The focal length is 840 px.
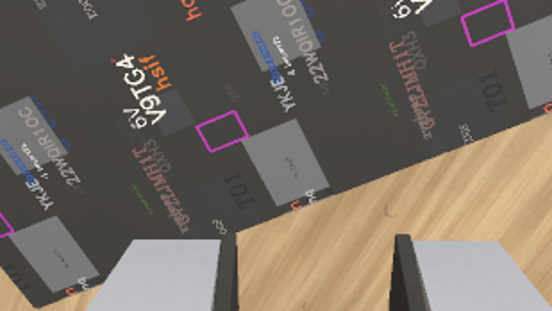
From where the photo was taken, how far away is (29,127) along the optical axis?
0.186 metres

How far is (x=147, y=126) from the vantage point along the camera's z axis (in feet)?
0.610

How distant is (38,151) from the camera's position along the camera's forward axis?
0.189 meters

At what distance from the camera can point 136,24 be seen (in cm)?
17.4

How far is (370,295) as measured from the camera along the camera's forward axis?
0.744 feet

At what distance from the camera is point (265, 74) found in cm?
18.0

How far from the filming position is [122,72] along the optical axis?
0.589 ft

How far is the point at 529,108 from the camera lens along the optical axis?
18.6 centimetres

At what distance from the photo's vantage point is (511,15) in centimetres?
17.4

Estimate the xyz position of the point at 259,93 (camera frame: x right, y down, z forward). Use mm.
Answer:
(-3, -13, 183)
